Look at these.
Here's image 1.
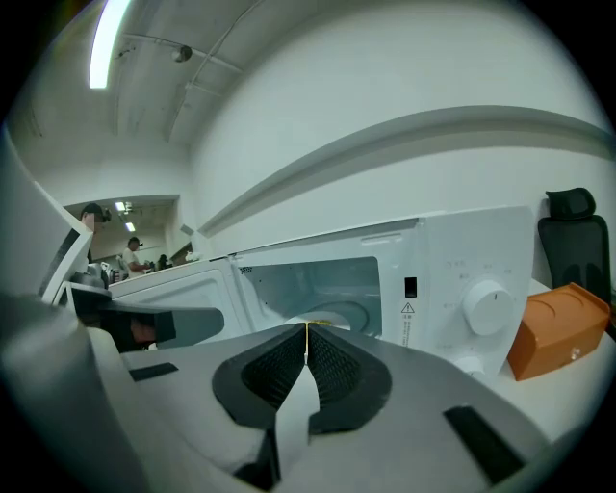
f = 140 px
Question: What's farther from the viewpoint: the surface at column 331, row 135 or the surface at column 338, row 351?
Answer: The surface at column 331, row 135

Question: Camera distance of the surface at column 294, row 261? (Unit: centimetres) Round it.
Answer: 21 cm

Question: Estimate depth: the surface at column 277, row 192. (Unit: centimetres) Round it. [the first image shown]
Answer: 115 cm

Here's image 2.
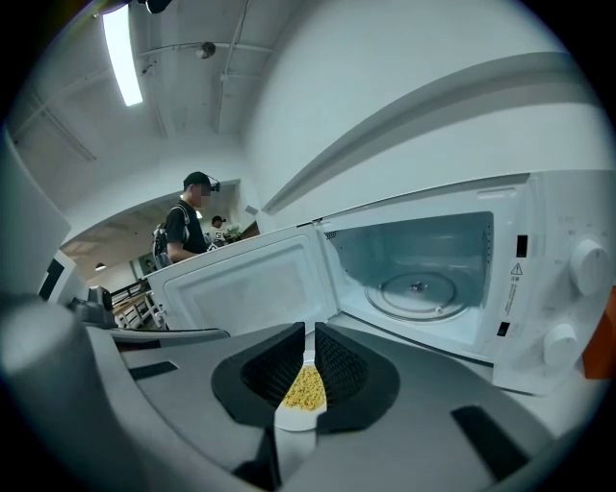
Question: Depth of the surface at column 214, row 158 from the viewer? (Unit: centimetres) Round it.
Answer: 201 cm

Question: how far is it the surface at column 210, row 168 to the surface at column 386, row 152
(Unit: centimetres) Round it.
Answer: 260 cm

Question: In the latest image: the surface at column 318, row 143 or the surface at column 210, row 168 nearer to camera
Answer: The surface at column 318, row 143

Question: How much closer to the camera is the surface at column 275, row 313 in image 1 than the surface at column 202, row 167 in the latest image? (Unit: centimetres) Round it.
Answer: 154 cm

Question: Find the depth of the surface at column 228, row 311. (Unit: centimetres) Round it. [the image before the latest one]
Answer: 28 cm

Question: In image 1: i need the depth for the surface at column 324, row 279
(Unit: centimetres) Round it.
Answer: 51 cm

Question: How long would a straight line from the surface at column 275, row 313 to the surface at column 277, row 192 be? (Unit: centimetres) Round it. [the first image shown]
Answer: 102 cm

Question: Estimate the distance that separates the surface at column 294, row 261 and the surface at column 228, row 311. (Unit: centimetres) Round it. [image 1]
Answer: 21 cm

